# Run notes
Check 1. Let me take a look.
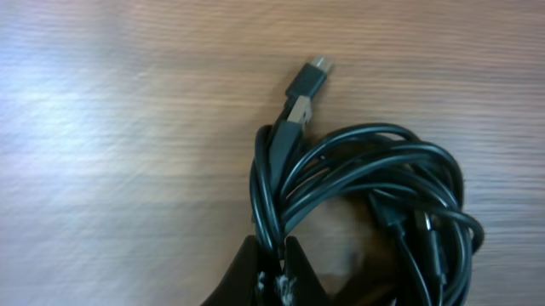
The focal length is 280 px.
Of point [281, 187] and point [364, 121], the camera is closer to point [281, 187].
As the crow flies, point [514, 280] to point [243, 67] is 161 millimetres.
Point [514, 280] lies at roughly 131 millimetres from the camera.
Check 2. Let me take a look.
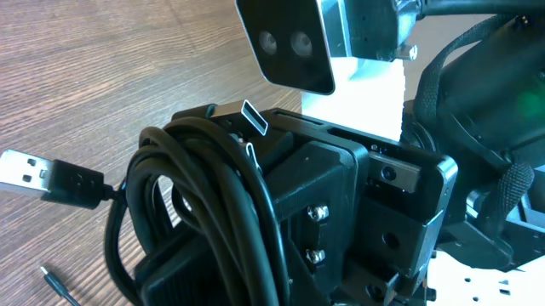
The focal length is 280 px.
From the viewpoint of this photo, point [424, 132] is 155 millimetres away.
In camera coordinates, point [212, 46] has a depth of 398 millimetres.
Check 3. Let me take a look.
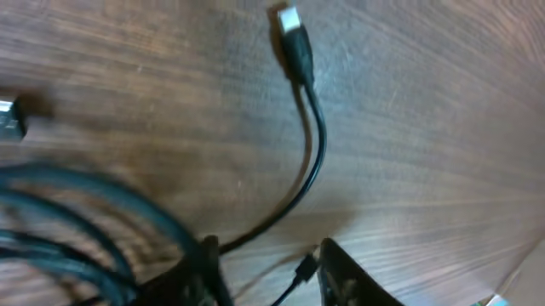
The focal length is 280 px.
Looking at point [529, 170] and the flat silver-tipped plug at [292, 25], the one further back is point [529, 170].
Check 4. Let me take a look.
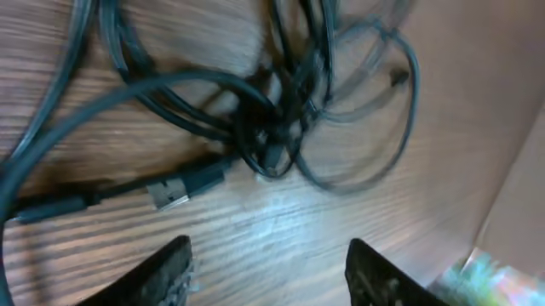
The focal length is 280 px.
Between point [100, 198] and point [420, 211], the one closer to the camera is point [100, 198].
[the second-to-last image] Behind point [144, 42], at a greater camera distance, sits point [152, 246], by 37 millimetres.
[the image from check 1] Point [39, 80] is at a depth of 105 millimetres.
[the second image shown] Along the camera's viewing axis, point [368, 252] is 116 millimetres out.
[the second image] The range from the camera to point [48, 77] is 251 millimetres.
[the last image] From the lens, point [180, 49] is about 98 millimetres away.
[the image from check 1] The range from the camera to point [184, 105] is 112 millimetres.
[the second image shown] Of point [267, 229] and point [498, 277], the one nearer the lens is point [267, 229].
